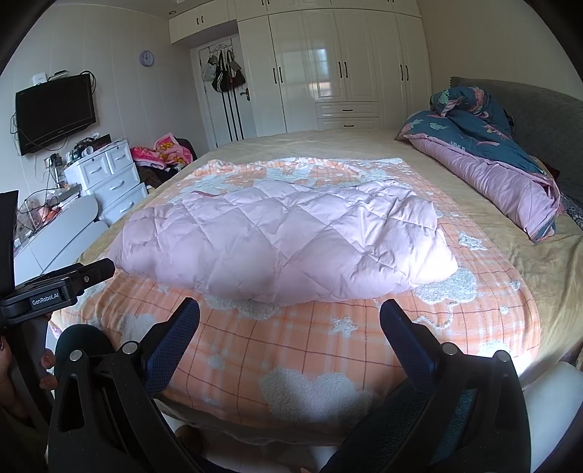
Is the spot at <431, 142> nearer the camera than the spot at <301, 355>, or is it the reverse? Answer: The spot at <301, 355>, it seems.
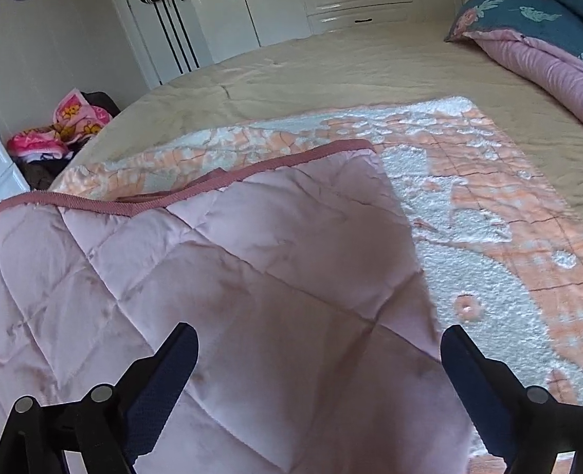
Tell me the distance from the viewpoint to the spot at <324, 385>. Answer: 0.182 m from the camera.
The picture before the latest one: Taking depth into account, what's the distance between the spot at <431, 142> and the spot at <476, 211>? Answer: ~0.574 m
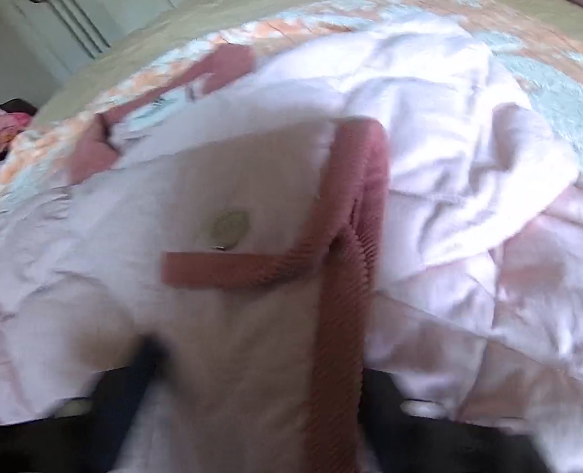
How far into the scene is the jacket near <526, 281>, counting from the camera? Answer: Estimated at 0.107 m.
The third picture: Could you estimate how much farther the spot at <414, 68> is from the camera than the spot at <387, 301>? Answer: About 0.036 m.
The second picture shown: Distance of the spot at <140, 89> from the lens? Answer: The spot at <140, 89> sits about 2.754 m away.
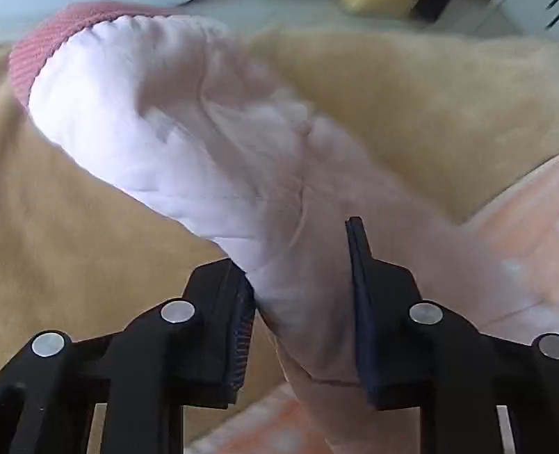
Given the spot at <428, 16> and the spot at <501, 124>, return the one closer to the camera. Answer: The spot at <501, 124>, I think.
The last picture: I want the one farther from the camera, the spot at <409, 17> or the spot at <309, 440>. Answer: The more distant is the spot at <409, 17>.
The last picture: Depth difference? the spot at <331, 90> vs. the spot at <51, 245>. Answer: Just about 0.127 m.
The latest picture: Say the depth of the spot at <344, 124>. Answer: Approximately 0.270 m.
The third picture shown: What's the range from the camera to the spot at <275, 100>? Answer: Roughly 0.186 m.
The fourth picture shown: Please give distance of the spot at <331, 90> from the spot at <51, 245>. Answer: 0.209 m or so.
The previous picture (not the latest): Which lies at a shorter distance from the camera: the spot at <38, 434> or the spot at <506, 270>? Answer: The spot at <38, 434>.
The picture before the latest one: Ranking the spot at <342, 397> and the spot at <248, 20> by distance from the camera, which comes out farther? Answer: The spot at <248, 20> is farther.
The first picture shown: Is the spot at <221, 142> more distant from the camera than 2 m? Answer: Yes.
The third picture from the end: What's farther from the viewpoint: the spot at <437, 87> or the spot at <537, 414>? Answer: Farther: the spot at <437, 87>
